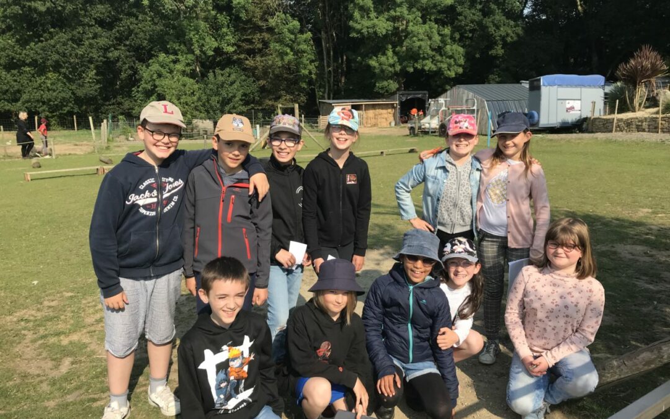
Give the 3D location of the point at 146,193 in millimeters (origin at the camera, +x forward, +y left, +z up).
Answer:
(3033, 1203, 99)

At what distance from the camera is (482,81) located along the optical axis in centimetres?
4972

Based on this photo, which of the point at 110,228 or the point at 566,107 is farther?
the point at 566,107

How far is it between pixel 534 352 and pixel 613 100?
2882 cm

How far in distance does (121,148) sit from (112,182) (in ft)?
80.9

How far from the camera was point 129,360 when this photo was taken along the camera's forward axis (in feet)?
10.4

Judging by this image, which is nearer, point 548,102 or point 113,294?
point 113,294

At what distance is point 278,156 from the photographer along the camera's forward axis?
359cm

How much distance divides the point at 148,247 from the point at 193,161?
699mm

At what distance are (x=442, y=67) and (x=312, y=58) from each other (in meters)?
12.9

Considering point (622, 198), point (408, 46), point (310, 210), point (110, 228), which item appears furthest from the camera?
point (408, 46)

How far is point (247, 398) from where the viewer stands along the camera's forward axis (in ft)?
9.40

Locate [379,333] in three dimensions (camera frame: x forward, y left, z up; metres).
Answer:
(3.43, -0.33, -0.89)

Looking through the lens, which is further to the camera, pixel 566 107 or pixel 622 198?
pixel 566 107

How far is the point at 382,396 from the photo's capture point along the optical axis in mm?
3135

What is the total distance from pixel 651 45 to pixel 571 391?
47.2m

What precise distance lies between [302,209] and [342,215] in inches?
12.6

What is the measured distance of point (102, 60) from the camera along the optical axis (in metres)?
46.0

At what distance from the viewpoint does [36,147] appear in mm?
23641

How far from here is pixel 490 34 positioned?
1788 inches

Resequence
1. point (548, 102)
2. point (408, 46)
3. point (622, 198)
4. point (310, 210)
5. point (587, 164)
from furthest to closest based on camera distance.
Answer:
1. point (408, 46)
2. point (548, 102)
3. point (587, 164)
4. point (622, 198)
5. point (310, 210)

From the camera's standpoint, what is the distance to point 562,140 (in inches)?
886

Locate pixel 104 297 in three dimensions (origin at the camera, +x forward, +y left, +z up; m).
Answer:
(2.96, 1.43, -0.55)
